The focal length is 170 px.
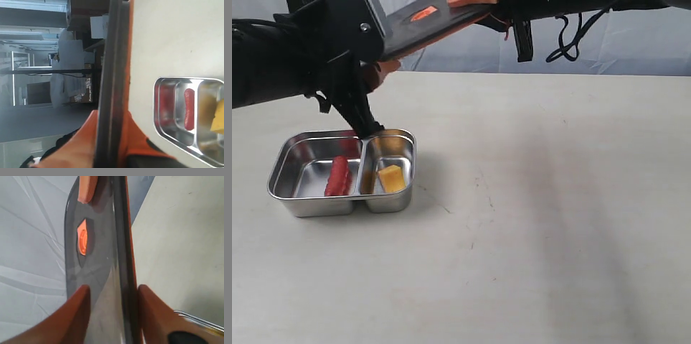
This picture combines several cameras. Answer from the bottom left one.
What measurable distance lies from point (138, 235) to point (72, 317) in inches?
20.94

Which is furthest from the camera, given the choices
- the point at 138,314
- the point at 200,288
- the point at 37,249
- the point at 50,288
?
the point at 50,288

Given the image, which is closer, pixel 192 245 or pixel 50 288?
pixel 192 245

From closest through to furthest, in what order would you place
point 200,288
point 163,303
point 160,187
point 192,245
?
point 163,303 < point 200,288 < point 192,245 < point 160,187

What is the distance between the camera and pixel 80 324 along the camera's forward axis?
8.9 cm

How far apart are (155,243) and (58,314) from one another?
1.517ft

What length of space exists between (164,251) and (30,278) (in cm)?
39.5

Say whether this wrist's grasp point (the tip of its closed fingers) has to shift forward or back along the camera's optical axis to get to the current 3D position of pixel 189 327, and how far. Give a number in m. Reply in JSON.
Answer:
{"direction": "back", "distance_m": 0.051}

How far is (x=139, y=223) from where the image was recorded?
2.029 ft

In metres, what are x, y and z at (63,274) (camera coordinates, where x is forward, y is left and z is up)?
(0.567, 0.158, -0.073)

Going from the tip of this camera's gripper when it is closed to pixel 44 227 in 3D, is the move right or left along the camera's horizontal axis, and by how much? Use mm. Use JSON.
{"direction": "left", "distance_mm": 197}

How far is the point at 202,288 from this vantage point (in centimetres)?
35.5

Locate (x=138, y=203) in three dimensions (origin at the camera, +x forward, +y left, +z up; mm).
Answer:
(632, -97, 179)

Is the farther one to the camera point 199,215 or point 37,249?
point 37,249

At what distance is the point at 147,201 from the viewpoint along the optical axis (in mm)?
640

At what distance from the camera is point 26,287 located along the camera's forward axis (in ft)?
1.677

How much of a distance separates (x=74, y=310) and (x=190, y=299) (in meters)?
0.343

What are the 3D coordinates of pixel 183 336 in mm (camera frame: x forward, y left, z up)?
(62, -25, -30)

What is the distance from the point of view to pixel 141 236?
57.7 cm

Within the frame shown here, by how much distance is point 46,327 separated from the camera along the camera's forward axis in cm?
6.8

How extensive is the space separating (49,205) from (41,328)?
482 mm

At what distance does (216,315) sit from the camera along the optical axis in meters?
0.316

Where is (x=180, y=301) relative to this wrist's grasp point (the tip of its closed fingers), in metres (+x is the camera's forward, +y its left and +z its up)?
(0.259, -0.148, -0.076)

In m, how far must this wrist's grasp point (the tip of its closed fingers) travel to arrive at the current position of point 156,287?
0.345

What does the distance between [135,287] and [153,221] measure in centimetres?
48.7

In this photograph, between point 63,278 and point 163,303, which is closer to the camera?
point 163,303

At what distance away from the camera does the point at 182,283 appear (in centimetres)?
39.2
